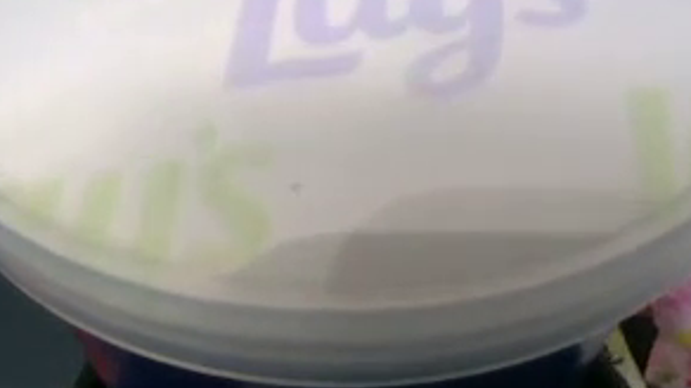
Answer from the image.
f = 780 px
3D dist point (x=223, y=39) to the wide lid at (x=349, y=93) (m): 0.011
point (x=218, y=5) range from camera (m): 0.062
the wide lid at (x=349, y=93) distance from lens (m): 0.059
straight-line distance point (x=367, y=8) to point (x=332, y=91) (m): 0.008
